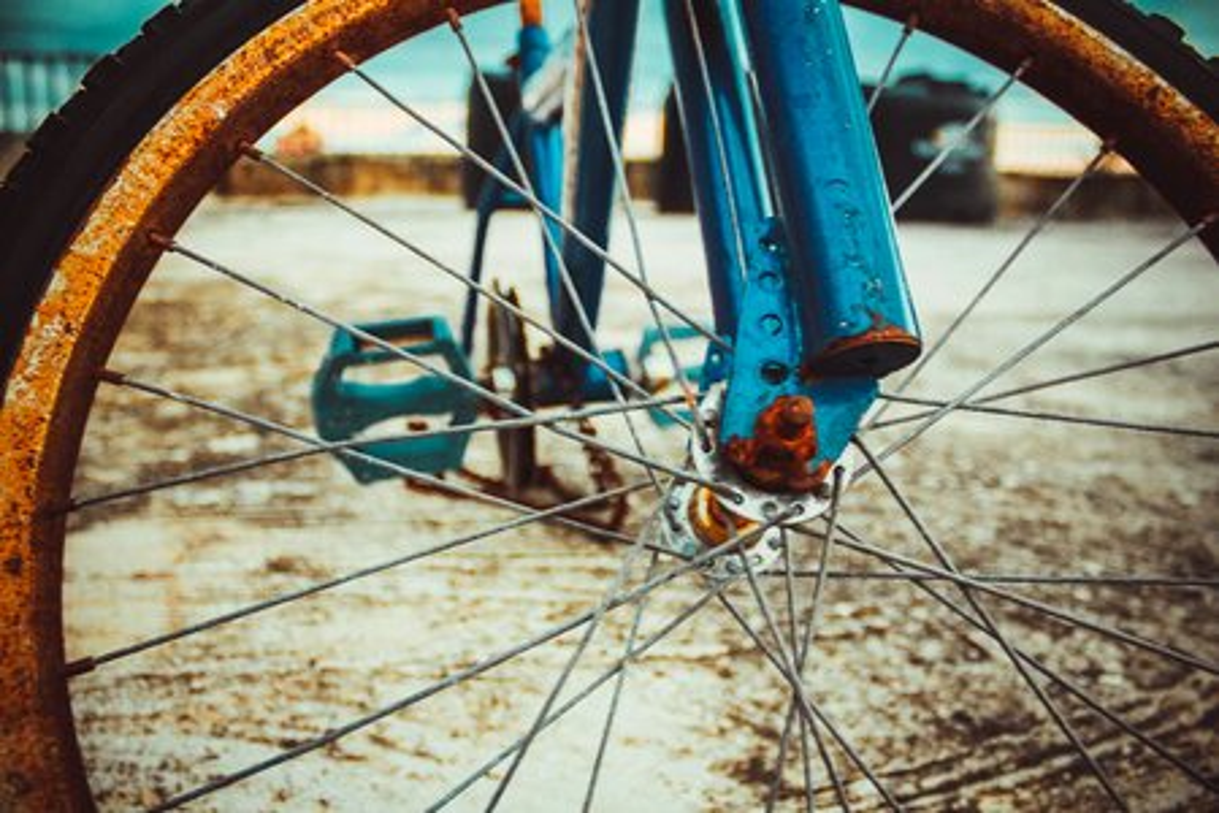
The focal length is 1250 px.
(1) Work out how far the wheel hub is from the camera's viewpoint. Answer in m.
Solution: 0.386 m.
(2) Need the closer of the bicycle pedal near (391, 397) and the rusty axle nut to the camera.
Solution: The rusty axle nut.
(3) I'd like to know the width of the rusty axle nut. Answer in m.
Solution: 0.027 m.
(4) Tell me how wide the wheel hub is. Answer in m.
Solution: 0.059 m.
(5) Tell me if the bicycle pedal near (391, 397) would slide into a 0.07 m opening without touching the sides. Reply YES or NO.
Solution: NO.
